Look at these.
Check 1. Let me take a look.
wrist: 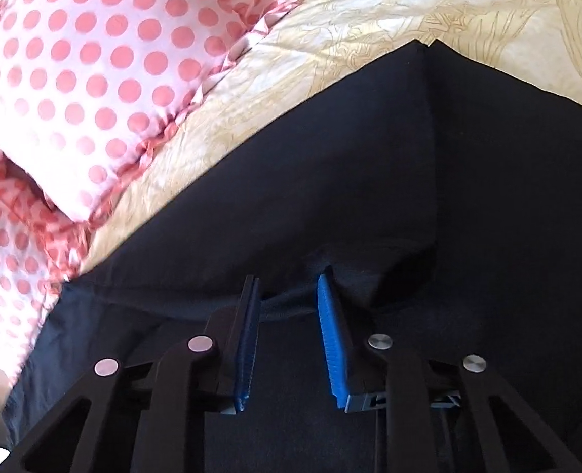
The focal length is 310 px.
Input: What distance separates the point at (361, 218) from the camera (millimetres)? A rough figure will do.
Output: 128
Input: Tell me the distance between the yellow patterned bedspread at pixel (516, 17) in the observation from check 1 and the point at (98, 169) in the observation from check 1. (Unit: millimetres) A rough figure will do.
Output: 437
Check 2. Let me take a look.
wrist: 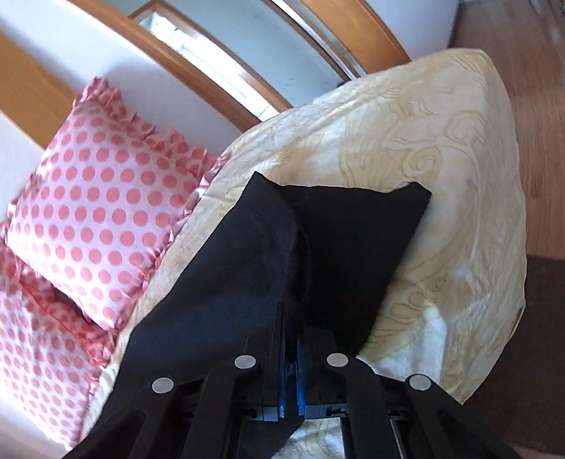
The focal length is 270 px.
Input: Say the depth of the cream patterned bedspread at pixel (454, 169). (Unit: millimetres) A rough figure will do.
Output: 106
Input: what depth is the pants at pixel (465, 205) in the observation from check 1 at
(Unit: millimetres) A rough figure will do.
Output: 104
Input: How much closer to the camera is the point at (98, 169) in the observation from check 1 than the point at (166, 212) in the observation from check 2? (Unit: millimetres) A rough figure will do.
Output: 108
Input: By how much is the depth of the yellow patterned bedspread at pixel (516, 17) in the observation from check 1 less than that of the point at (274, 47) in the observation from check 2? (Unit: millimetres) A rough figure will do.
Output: 1997
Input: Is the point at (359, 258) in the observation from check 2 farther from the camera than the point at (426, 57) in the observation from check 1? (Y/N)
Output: N
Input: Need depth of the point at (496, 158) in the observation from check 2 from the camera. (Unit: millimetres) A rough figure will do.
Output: 116
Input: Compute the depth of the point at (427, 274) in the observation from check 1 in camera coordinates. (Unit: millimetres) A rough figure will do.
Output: 104
